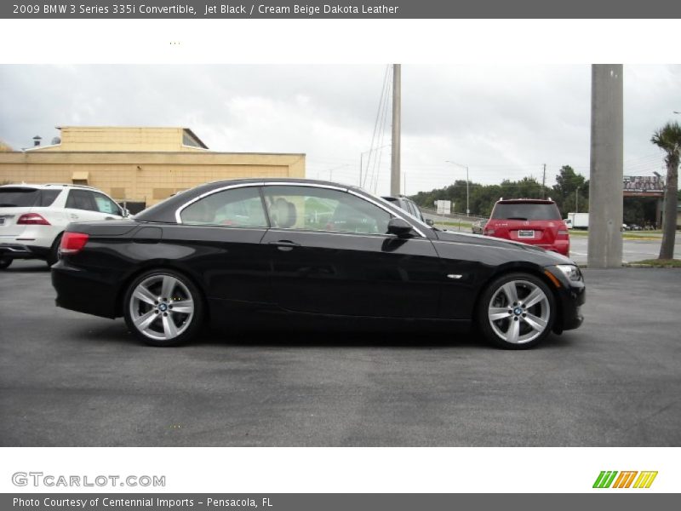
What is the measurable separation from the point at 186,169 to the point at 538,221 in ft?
94.2

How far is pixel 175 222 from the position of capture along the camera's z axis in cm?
603

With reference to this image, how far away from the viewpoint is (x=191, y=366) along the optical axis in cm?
522

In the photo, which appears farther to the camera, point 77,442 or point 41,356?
point 41,356

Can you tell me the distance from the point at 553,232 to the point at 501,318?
8361 millimetres

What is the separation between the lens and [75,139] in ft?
159

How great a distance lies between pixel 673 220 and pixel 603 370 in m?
14.4

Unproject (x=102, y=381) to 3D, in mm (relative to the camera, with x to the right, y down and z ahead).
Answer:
(-1633, 862, 4766)

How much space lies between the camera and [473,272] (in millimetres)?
5895

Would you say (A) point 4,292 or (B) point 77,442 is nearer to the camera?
(B) point 77,442

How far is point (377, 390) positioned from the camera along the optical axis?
454 cm

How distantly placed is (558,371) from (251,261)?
2600 millimetres

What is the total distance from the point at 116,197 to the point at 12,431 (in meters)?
37.8

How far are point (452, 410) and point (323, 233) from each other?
2280mm

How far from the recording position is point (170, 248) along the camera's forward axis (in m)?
5.89

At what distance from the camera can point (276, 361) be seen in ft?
17.7

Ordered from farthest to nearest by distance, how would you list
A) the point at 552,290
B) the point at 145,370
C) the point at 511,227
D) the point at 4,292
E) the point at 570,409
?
the point at 511,227
the point at 4,292
the point at 552,290
the point at 145,370
the point at 570,409

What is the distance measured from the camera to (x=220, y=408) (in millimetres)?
4121

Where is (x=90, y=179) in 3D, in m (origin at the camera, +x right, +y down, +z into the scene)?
(-14.21, -4.33, 39.50)

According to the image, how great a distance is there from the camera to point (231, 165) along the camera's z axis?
39156 mm

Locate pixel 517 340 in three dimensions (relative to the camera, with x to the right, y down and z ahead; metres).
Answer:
(1.51, 0.72, 5.94)

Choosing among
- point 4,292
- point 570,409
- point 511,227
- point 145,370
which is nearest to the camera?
point 570,409

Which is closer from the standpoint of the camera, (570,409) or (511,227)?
(570,409)
